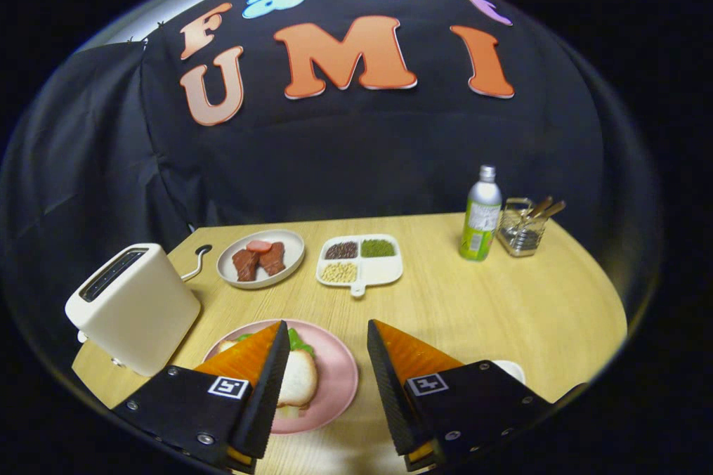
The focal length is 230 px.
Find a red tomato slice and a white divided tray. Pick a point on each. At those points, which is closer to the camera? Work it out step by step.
Red tomato slice: at (256, 245), depth ≈ 51.3 cm
White divided tray: at (378, 272), depth ≈ 40.0 cm
Depths: 40.0 < 51.3
Closer to the camera: white divided tray
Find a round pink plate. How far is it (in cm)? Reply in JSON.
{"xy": [335, 361], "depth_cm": 23.8}
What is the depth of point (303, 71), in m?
0.504
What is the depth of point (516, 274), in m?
0.314
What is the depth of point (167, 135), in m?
0.766
